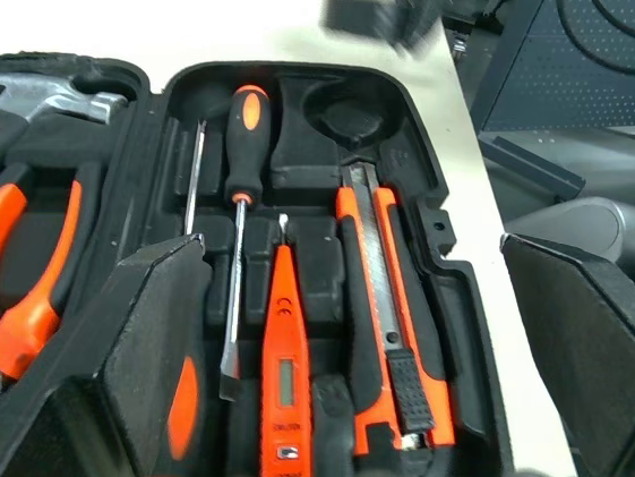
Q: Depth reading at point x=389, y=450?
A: I'd say 15.6 cm.
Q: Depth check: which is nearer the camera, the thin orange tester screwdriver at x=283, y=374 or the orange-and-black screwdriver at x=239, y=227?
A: The thin orange tester screwdriver is nearer the lens.
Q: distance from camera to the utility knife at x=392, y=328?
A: Depth: 18.5 cm.
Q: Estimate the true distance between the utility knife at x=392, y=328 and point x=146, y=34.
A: My estimate is 26.3 cm.
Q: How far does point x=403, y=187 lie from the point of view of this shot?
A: 22.2 cm, roughly.
